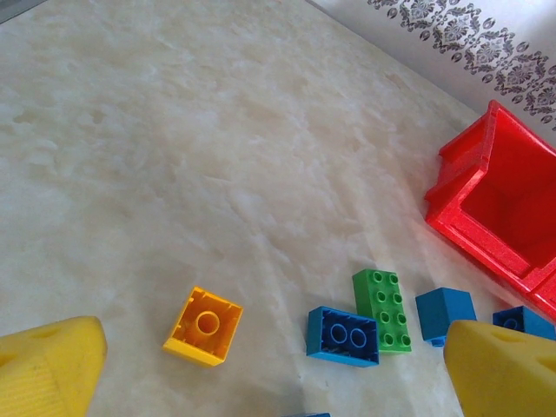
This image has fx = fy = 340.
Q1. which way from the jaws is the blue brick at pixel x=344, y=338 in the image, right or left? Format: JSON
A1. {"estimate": "right"}

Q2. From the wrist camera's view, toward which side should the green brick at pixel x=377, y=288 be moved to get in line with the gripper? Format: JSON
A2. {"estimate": "left"}

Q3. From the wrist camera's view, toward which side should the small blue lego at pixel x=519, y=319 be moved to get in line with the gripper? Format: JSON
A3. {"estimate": "left"}

